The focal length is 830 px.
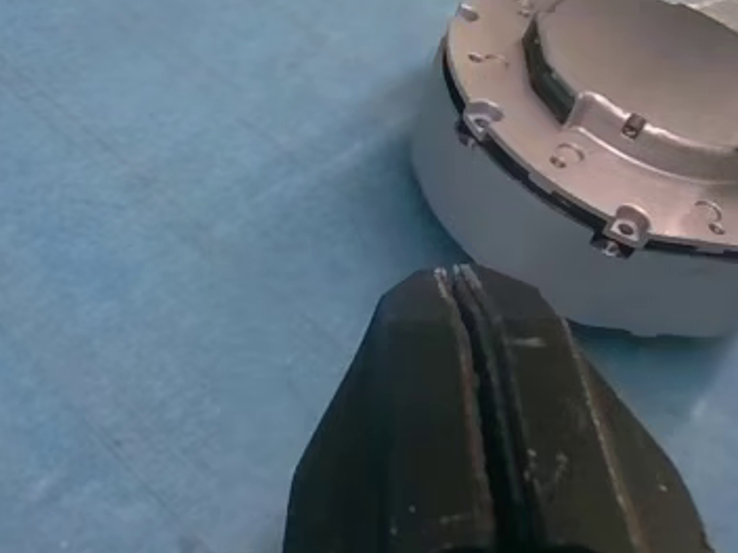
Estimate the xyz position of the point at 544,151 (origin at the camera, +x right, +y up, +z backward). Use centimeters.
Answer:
(3.3, 2.3, -15.3)

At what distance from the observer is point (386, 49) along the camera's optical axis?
0.23m

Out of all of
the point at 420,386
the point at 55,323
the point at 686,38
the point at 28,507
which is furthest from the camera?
the point at 686,38

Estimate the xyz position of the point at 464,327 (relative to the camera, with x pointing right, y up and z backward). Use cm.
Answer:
(0.9, -0.5, -8.0)

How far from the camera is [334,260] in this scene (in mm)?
174

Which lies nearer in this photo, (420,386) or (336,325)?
(420,386)

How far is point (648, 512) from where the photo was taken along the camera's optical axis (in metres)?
0.06

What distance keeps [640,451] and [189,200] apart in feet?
0.42

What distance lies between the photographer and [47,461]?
0.13 m

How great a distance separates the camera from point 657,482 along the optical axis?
0.222ft

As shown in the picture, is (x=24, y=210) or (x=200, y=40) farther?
(x=200, y=40)

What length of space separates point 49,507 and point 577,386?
9.2cm

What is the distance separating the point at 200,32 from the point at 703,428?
0.15 meters

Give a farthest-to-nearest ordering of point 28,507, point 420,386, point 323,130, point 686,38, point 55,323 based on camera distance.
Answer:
point 323,130, point 686,38, point 55,323, point 28,507, point 420,386

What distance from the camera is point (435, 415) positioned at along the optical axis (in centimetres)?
6.8

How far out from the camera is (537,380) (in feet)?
0.23

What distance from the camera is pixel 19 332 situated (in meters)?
0.15

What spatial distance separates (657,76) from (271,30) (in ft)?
0.35

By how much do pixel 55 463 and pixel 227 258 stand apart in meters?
0.05

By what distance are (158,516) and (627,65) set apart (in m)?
0.12

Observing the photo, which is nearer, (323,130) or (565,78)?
(565,78)

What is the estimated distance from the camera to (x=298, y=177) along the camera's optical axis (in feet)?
0.62

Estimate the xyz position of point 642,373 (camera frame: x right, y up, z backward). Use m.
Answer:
(0.057, -0.020, -0.173)
